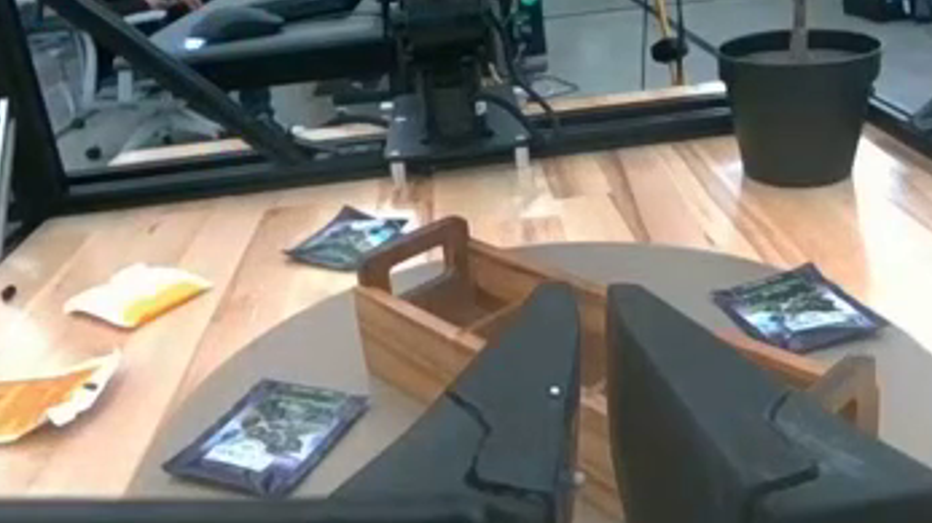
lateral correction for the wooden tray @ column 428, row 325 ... left
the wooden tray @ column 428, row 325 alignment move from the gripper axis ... 5.1 cm left and 15.6 cm down
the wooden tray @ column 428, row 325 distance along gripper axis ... 26.3 cm
